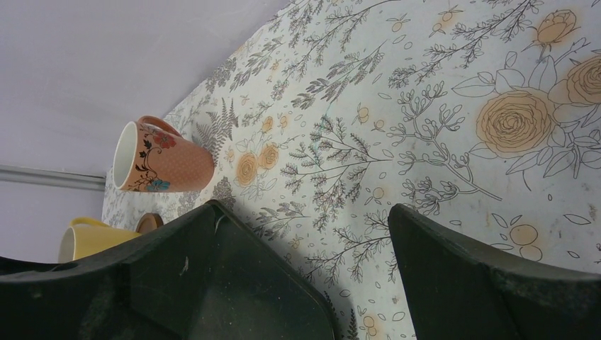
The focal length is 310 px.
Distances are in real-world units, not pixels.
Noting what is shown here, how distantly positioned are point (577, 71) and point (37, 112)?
2.282 feet

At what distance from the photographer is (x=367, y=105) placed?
0.253 metres

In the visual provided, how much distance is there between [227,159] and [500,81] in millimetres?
300

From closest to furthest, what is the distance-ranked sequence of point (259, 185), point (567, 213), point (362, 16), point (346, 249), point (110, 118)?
point (567, 213)
point (346, 249)
point (362, 16)
point (259, 185)
point (110, 118)

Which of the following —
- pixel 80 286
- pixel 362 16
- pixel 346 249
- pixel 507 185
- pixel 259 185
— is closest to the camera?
pixel 80 286

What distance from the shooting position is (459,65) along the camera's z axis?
0.206 m

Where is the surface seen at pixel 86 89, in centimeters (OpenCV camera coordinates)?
(-34.0, -13.2, 47.6)

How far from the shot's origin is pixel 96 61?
1.389 ft

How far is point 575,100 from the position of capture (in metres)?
0.160

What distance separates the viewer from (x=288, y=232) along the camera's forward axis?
290mm

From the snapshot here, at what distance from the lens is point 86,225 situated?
0.434m

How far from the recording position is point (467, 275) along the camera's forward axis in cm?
7.8

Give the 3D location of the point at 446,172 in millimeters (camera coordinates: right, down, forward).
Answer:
(94, -1, 199)

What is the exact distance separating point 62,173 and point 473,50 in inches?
35.41

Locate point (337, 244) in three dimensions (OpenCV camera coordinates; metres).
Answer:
(0.028, 0.057, 0.249)

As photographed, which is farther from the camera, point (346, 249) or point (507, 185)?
point (346, 249)

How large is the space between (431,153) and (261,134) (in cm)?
19.6

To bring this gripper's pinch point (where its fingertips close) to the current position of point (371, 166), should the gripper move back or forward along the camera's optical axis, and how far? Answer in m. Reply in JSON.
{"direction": "forward", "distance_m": 0.090}

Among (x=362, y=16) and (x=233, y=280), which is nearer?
(x=362, y=16)

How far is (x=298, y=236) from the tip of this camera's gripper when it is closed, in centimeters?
13.7

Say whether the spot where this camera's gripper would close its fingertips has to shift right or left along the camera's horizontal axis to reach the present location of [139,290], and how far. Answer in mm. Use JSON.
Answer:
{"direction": "left", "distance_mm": 43}

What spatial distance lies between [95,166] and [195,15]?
55.7cm

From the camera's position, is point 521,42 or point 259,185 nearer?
point 521,42

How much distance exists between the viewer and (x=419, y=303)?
111mm

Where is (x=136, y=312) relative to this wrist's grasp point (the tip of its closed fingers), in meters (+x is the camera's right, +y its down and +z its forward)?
(-0.043, 0.018, -0.070)

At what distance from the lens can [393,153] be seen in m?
0.229

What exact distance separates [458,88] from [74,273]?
22.0cm
